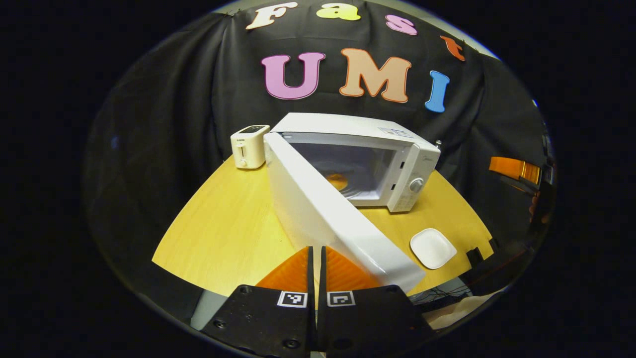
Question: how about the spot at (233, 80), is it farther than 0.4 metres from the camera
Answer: Yes

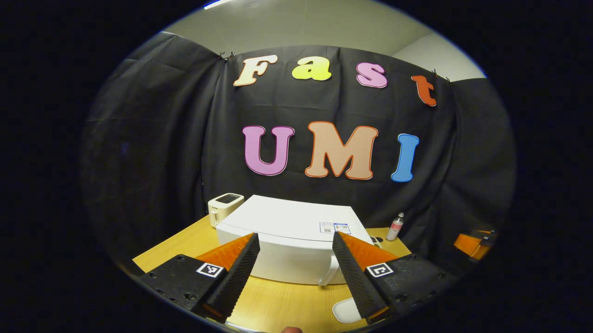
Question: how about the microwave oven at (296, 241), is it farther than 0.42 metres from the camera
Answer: No

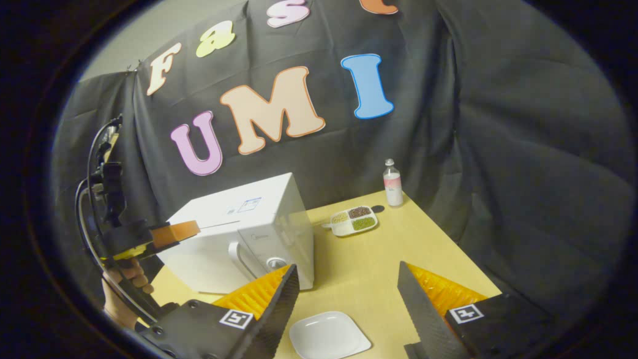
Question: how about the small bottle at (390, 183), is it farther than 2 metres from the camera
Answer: No

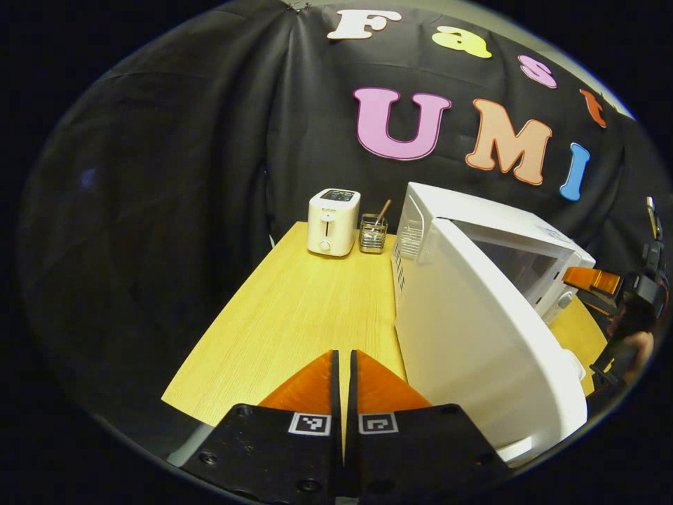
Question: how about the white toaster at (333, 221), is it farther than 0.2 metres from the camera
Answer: Yes

